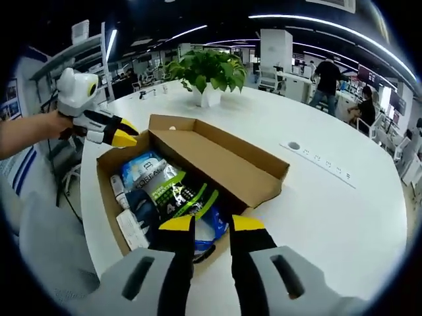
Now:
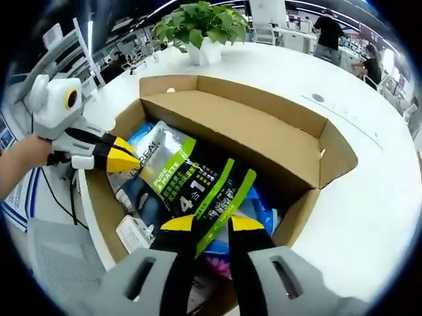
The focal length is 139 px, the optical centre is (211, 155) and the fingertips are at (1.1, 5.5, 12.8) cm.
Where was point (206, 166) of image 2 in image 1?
[189, 188]
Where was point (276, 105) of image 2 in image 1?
[251, 152]
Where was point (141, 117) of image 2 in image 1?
[146, 145]
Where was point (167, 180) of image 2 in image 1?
[162, 193]
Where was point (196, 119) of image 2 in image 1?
[186, 157]
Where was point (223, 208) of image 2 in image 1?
[194, 213]
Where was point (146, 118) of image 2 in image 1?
[150, 146]
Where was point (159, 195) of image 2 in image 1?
[154, 202]
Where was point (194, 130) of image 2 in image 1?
[184, 164]
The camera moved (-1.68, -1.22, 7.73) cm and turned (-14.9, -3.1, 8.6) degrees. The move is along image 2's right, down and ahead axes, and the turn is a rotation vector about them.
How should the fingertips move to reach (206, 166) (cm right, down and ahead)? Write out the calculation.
Same point in image 1: (189, 188)
Lens distortion: small
With the camera's turn undone = (189, 188) rotated by (14.9, 3.1, -8.6) degrees = (200, 154)
Shift in y = 154 − 166 = -12 px
Pixels from centre = 154 − 155 = -1 px
Depth = (focal length × move down − pixels from centre × move ahead) ÷ shift = (139 × (-1.22) − (-1) × 7.73) ÷ (-12) = (-169.58 − (-7.73)) ÷ (-12) = -161.85 ÷ (-12) = 13.5 cm
Right of the camera = (x − centre x) × depth ÷ focal length = (206 − 211) × 13.5 ÷ 139 = -0.5 cm
Down from the camera = (y − centre y) × depth ÷ focal length = (166 − 155) × 13.5 ÷ 139 = 1.1 cm
From the fingertips = (right, down, depth) − fingertips = (-0.5, 1.1, 13.5) − (1.1, 5.5, 12.8) = (-1.6, -4.4, 0.7) cm
If I closed now, would that point be between the fingertips? no
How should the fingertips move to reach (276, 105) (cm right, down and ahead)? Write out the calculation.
Same point in image 1: (251, 152)
Lens distortion: too large to triangulate
Depth ≈ 21.1 cm
Right of the camera ≈ 11.3 cm
Down from the camera ≈ -8.8 cm
From the fingertips = (right, down, depth) − fingertips = (11.3, -8.8, 21.1) − (1.1, 5.5, 12.8) = (10.2, -14.3, 8.3) cm
If I closed now, would that point be between the fingertips? no
